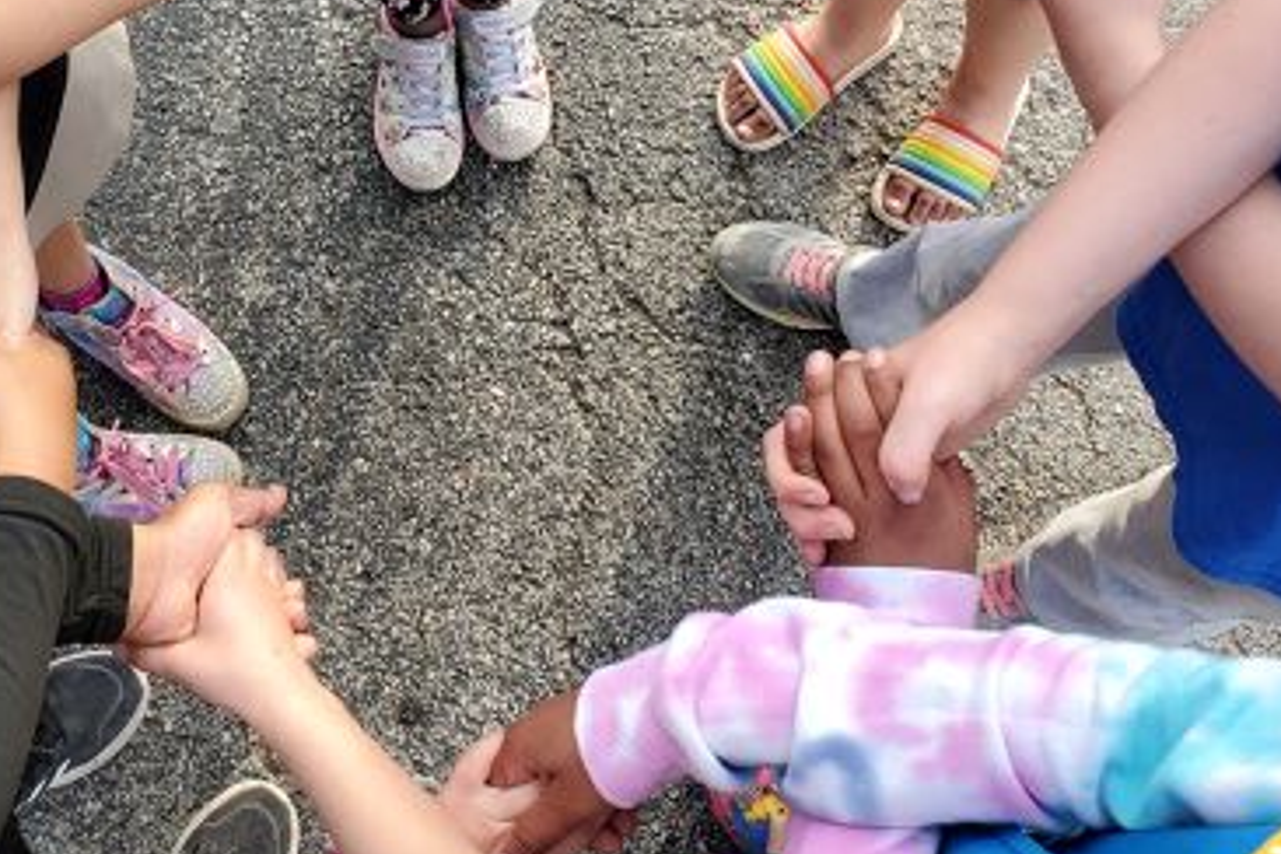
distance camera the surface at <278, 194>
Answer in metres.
Close to 1.97 m.
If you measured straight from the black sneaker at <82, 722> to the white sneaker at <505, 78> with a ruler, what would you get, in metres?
About 0.69 m.
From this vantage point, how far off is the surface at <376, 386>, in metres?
It's 1.89 m away.
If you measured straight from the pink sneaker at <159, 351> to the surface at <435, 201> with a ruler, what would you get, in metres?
0.31 m
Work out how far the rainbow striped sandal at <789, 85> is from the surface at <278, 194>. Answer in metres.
Looks like 0.49 m.
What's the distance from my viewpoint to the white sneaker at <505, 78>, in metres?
Roughly 1.95 m from the viewpoint.
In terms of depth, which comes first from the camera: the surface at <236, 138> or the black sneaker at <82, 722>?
Pretty sure it's the black sneaker at <82, 722>.
